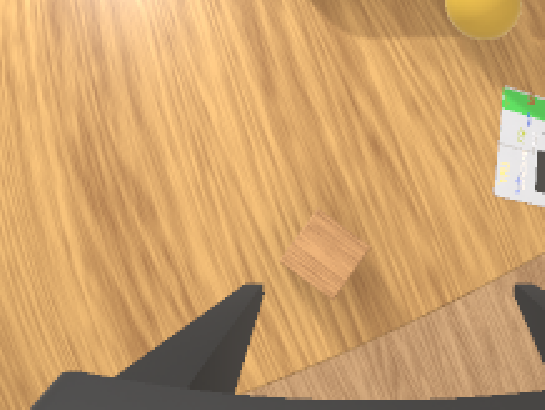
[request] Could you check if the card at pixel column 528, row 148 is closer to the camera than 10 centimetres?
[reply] no
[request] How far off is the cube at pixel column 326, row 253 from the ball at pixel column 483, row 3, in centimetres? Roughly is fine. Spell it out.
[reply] nineteen centimetres
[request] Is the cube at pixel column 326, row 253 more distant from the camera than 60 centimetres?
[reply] no
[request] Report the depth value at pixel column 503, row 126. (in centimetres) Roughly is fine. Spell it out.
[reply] twenty-eight centimetres
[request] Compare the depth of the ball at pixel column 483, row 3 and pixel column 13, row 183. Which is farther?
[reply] pixel column 13, row 183
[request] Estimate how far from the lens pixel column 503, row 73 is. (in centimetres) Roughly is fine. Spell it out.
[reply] twenty-nine centimetres
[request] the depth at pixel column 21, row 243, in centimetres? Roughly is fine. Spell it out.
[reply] twenty-nine centimetres
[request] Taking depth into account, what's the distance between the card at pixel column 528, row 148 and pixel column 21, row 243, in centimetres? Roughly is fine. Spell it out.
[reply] thirty-eight centimetres
